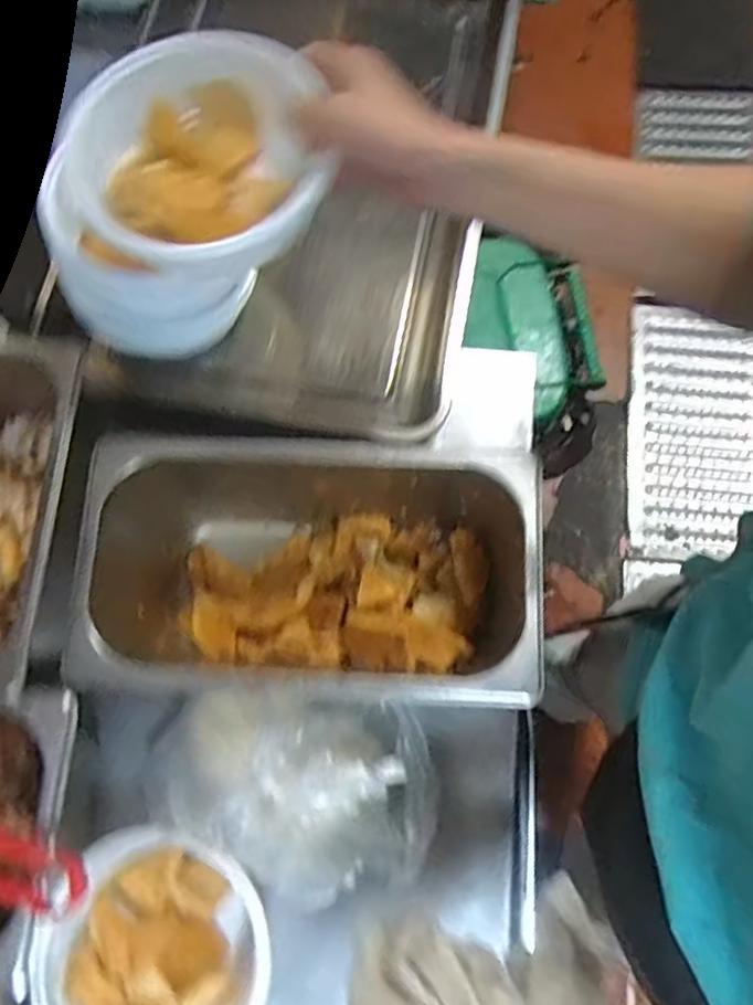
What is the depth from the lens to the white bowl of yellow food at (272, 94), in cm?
48.8
